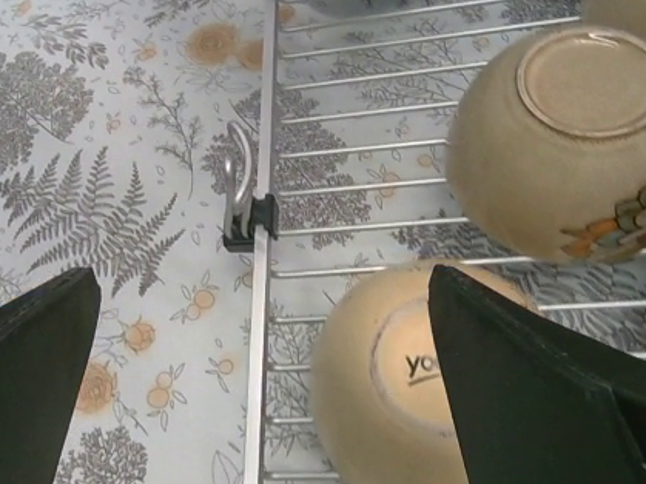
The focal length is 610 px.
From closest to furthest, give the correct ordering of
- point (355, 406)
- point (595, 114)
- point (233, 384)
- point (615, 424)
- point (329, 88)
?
point (615, 424) < point (355, 406) < point (595, 114) < point (233, 384) < point (329, 88)

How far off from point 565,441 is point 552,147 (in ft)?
0.599

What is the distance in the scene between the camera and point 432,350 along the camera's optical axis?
0.221 meters

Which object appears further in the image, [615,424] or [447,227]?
[447,227]

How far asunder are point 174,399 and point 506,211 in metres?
0.201

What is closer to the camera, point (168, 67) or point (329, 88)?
point (329, 88)

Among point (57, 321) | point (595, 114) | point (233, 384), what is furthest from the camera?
point (233, 384)

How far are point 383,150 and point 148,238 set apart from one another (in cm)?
15.8

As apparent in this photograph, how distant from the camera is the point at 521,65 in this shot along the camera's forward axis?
0.867 feet

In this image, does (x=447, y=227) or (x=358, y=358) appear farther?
(x=447, y=227)

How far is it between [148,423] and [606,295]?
0.825ft

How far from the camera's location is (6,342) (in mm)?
96

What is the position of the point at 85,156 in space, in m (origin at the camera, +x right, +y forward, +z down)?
(-0.168, 0.414, -0.061)

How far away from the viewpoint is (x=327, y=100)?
40.0 centimetres

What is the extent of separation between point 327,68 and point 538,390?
1.142ft

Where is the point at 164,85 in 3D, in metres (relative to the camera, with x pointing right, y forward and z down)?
(-0.116, 0.428, -0.114)

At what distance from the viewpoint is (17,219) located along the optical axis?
401 millimetres

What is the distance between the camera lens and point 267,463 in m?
0.316

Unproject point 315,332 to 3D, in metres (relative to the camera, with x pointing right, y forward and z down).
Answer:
(-0.005, 0.340, 0.049)

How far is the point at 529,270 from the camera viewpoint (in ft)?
1.100

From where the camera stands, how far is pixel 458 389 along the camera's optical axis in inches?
5.21

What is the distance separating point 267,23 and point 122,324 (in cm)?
19.8

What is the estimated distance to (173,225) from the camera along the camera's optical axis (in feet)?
1.246
